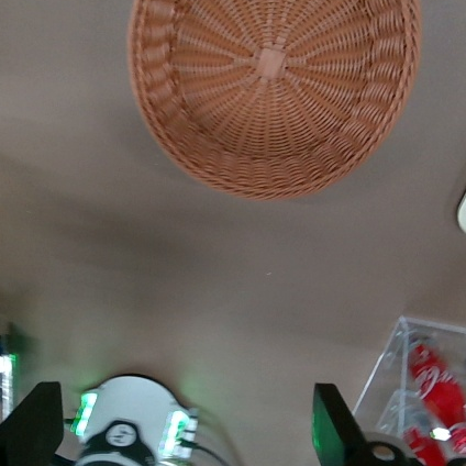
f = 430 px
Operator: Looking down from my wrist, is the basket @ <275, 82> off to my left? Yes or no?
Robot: No
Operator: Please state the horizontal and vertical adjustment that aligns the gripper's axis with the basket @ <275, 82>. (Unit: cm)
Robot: 7.4 cm right, 18.9 cm up
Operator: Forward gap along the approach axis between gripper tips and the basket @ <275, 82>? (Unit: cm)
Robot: Approx. 35.3 cm
